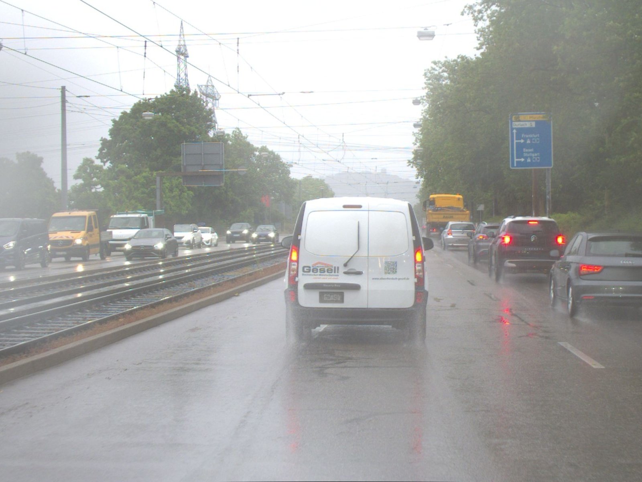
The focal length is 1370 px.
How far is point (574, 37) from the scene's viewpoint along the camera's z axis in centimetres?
5846

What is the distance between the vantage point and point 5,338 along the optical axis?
21.1 m

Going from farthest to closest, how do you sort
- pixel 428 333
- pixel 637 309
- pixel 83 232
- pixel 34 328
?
pixel 83 232 > pixel 34 328 > pixel 637 309 > pixel 428 333

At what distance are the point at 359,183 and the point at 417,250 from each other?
1.02 metres

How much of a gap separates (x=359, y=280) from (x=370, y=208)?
848 mm

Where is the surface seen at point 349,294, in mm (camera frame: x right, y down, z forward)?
(330, 616, 15929)

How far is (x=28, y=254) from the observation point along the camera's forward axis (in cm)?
5175

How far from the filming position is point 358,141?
52.3 ft

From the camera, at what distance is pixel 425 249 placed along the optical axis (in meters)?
15.9

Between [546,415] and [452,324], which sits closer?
[546,415]

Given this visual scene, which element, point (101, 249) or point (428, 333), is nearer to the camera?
point (428, 333)

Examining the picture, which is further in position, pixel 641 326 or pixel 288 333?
pixel 641 326

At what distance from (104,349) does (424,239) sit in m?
3.86

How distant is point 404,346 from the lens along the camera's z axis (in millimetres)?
15880

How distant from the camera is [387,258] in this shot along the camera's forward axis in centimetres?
1591

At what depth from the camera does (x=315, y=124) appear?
15.9 metres

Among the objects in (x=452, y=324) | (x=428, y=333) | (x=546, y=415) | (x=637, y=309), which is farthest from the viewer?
(x=637, y=309)

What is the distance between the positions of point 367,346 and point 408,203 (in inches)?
67.7

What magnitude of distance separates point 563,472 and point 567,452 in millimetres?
837

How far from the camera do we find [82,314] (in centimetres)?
2615

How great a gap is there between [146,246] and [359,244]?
48036mm

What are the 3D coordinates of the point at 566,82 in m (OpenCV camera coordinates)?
(11.47, -7.36, 64.05)

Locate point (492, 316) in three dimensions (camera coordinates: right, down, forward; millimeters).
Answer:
(2761, 1209, 22101)
